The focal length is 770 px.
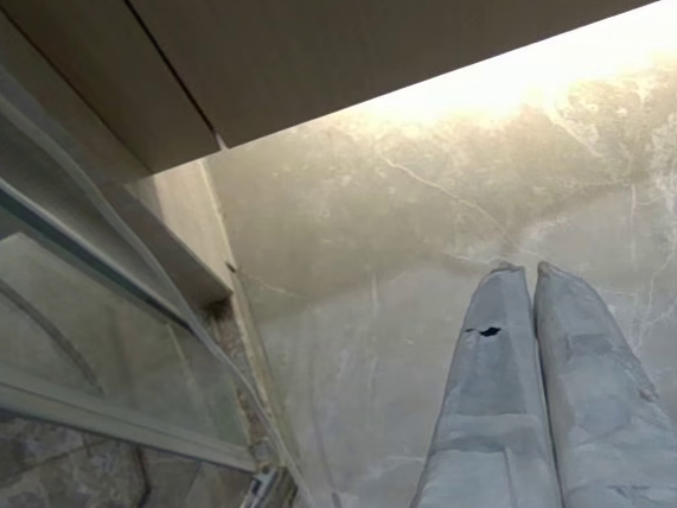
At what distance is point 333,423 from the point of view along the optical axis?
2.199 ft

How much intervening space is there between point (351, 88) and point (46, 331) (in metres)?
0.26

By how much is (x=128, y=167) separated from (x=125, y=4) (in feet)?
0.38

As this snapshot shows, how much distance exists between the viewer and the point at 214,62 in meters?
0.49

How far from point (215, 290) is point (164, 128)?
0.17m

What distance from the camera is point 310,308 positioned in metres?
0.71

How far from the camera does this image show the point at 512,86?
0.77 meters

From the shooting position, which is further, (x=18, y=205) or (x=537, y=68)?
(x=537, y=68)

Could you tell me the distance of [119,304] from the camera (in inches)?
18.98

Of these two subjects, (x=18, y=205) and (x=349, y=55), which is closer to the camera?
(x=18, y=205)

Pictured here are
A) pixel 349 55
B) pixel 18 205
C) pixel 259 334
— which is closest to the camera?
pixel 18 205

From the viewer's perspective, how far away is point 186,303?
25.23 inches

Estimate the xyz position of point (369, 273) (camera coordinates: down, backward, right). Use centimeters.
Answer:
(1.8, -71.8, 3.0)

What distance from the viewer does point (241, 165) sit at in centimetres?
78.0

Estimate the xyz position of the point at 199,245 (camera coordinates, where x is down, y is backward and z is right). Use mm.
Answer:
(-6, -625, -104)

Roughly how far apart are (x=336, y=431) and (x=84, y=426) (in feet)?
1.01

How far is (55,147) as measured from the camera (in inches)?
16.72

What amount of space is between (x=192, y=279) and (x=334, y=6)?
248 millimetres

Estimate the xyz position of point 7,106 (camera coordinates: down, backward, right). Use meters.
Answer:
(-0.065, -0.384, -0.146)

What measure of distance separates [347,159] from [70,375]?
1.378 feet

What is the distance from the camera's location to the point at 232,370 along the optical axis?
26.24 inches

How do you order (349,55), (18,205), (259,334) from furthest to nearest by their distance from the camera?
(259,334) > (349,55) > (18,205)
